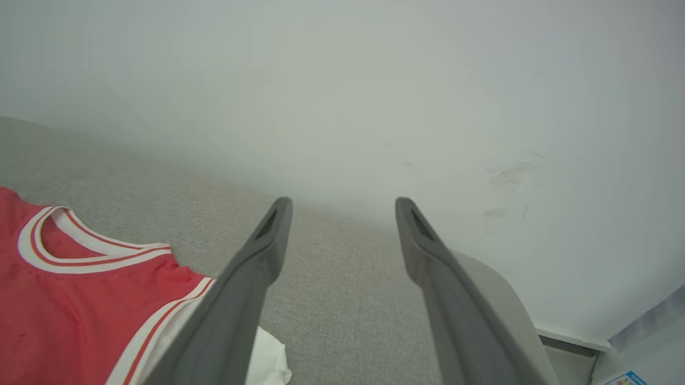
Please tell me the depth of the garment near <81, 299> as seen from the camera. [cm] 21.8 centimetres.
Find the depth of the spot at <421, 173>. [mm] 539 millimetres.
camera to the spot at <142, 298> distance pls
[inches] 9.2 inches.
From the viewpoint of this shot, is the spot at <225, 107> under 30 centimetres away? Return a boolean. False
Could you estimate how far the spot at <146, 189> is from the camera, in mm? 379 millimetres.
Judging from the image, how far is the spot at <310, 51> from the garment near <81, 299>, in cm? 46.0 centimetres.
